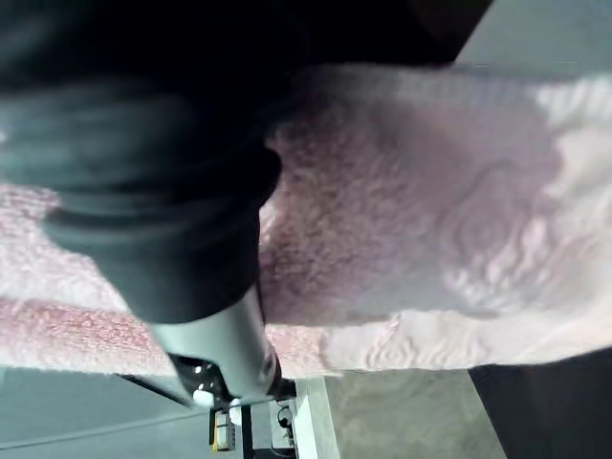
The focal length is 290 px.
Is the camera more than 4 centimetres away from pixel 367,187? Yes.
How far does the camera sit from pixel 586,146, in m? 0.105 metres.
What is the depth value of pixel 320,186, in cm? 9.9 centimetres.
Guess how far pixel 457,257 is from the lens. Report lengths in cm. 11.4 centimetres.
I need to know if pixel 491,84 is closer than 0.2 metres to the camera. Yes.
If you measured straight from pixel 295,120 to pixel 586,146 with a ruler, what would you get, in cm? 10.7 centimetres.
